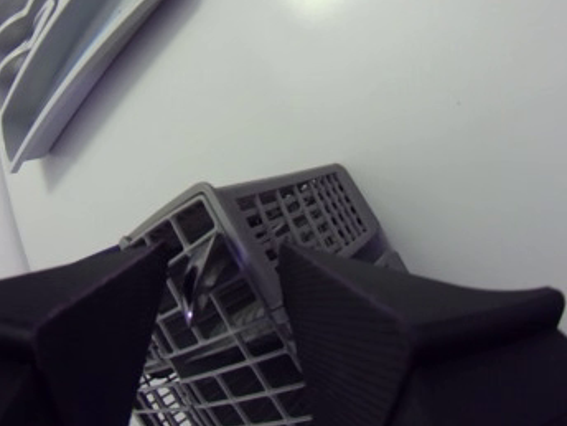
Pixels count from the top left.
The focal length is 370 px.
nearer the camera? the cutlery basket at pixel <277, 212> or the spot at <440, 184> The cutlery basket at pixel <277, 212>
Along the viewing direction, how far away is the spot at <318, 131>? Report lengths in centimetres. Roughly 22.8 centimetres
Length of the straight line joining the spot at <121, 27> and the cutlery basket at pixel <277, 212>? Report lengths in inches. Roughly 8.6 inches
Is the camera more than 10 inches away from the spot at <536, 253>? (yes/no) No
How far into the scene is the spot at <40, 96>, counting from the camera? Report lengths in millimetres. Roughly 396 millimetres
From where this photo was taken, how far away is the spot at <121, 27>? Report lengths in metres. Roughly 0.254 metres
